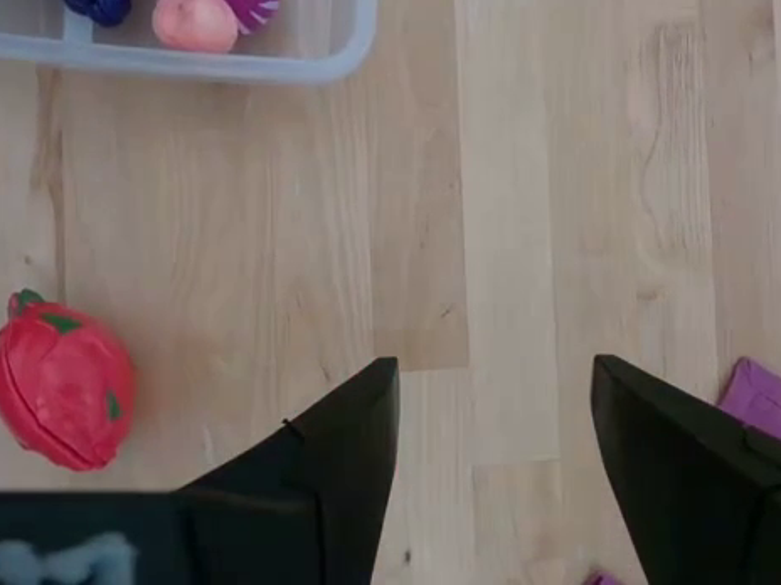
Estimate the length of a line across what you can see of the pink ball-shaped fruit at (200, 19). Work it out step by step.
Actual span ≈ 3.1 cm
Endpoints: (154, 14), (235, 23)
Span in the image = √((235 - 154)² + (23 - 14)²) = 81 px
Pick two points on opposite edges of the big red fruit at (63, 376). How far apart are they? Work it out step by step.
Actual span ≈ 5.3 cm
Endpoints: (31, 449), (90, 318)
Span in the image = √((90 - 31)² + (449 - 318)²) = 144 px
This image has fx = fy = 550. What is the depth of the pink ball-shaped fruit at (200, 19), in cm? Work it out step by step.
Distance from the camera = focal length · actual span / span in the image = 550 · 3.1 / 81 = 21.0 cm
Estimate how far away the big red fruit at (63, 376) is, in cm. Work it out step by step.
Distance from the camera = focal length · actual span / span in the image = 550 · 5.3 / 144 = 20.2 cm
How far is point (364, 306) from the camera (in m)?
0.27
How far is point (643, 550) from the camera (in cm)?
8.4
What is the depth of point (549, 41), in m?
0.29
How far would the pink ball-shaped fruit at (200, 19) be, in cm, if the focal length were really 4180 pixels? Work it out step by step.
Distance from the camera = focal length · actual span / span in the image = 4180 · 3.1 / 81 = 160.0 cm
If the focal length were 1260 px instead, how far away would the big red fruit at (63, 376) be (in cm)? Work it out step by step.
Distance from the camera = focal length · actual span / span in the image = 1260 · 5.3 / 144 = 46.4 cm
